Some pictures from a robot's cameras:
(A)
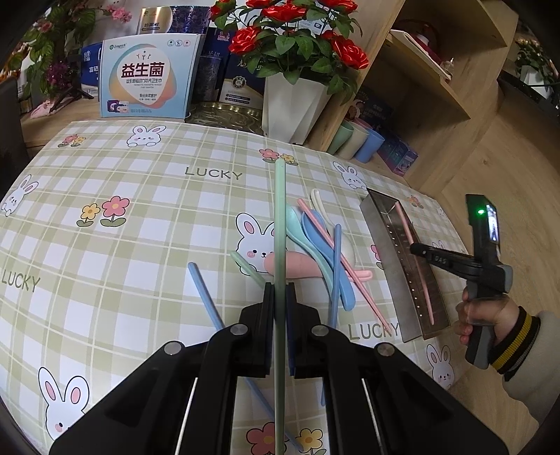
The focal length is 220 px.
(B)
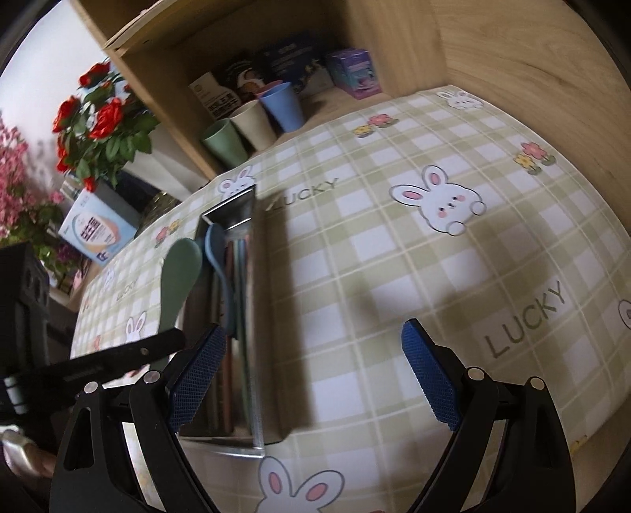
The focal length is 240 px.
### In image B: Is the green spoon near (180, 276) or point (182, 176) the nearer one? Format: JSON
{"value": "green spoon near (180, 276)"}

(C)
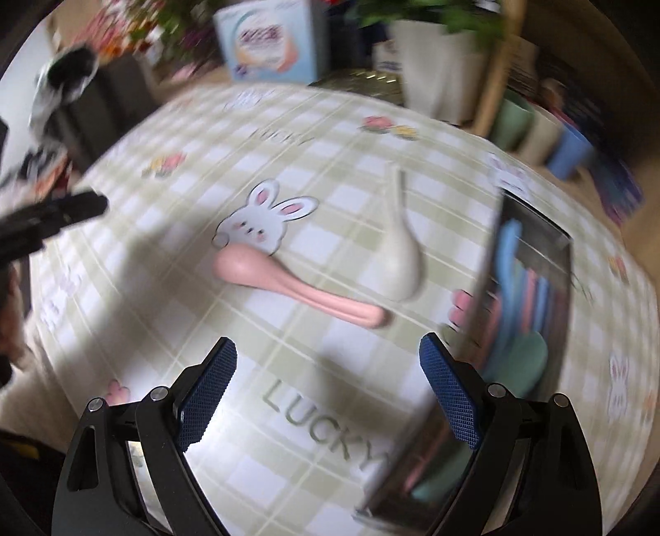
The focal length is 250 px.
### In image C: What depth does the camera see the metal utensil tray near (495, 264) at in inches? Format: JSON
{"value_in": 6.9}

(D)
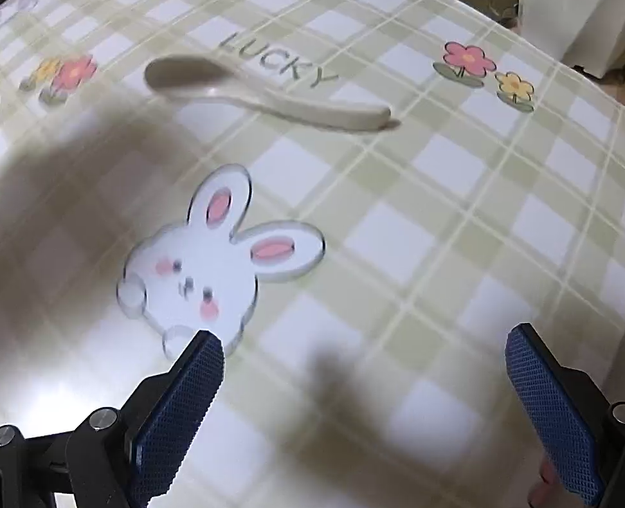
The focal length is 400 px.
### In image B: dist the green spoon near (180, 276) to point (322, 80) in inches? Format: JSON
{"value_in": 25.7}

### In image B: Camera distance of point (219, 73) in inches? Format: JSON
{"value_in": 16.9}

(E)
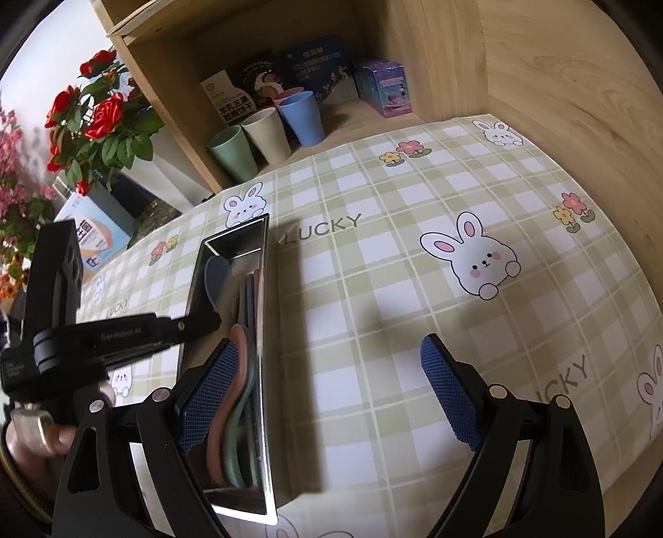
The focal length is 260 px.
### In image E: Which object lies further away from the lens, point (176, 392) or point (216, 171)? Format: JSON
{"value": "point (216, 171)"}

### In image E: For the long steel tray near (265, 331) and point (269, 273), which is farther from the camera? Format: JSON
{"value": "point (269, 273)"}

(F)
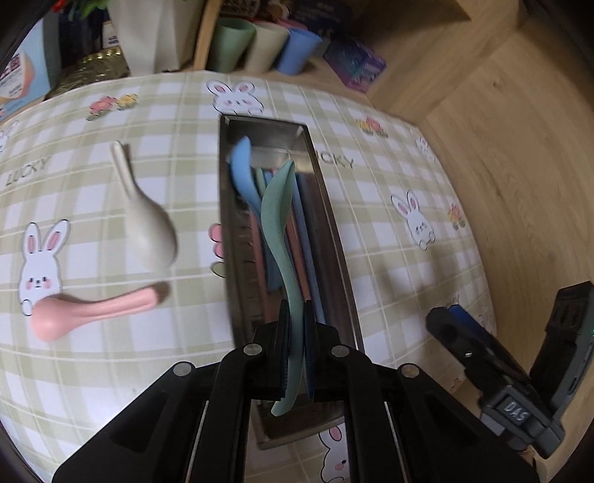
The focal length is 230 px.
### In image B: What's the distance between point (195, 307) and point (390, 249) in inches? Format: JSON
{"value_in": 8.1}

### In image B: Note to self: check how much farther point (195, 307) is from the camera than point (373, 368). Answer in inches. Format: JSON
{"value_in": 2.9}

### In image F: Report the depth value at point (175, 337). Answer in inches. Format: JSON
{"value_in": 5.8}

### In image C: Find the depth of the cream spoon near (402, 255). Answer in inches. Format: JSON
{"value_in": 7.9}

